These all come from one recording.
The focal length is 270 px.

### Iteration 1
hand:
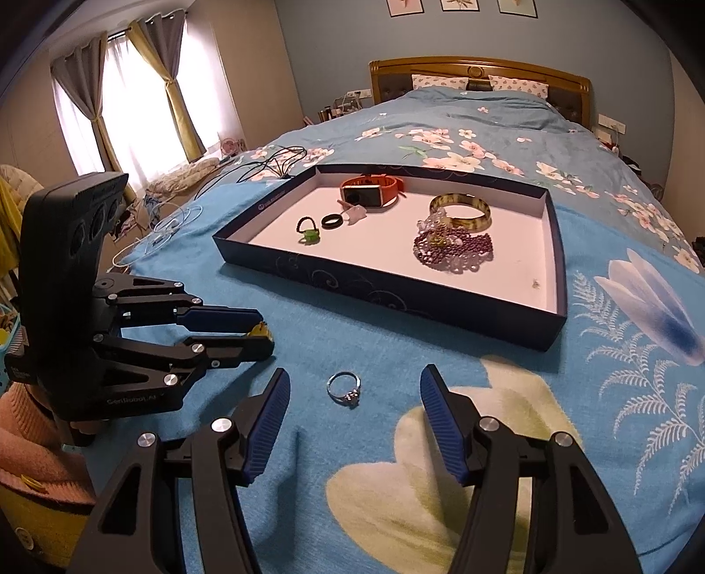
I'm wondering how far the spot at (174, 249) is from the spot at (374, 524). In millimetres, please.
389 millimetres

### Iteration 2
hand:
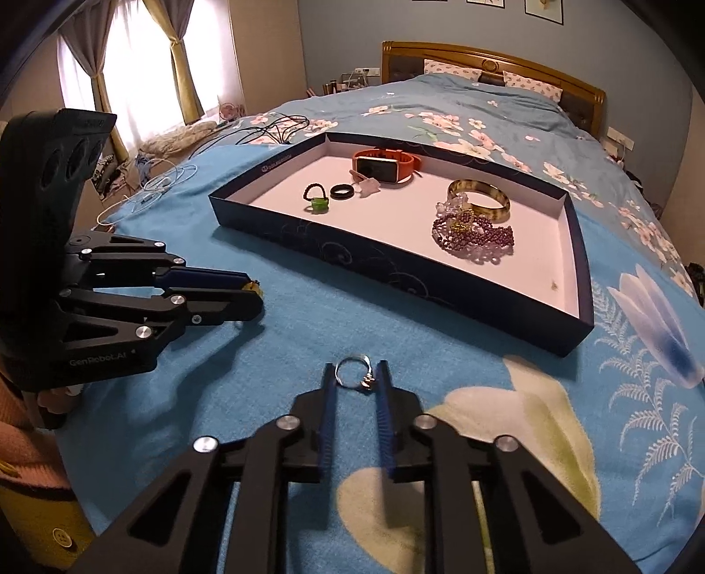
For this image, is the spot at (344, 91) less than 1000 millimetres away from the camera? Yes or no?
No
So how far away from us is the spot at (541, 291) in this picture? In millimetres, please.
155 millimetres
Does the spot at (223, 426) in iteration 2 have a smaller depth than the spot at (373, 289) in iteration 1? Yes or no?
Yes
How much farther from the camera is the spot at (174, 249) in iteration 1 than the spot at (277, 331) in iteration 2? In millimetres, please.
168 millimetres
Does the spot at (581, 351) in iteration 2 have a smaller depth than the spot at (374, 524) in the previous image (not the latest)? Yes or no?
No
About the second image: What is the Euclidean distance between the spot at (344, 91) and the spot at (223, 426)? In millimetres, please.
2648 millimetres
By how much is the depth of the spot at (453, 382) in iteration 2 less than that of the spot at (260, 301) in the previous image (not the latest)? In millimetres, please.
84 millimetres
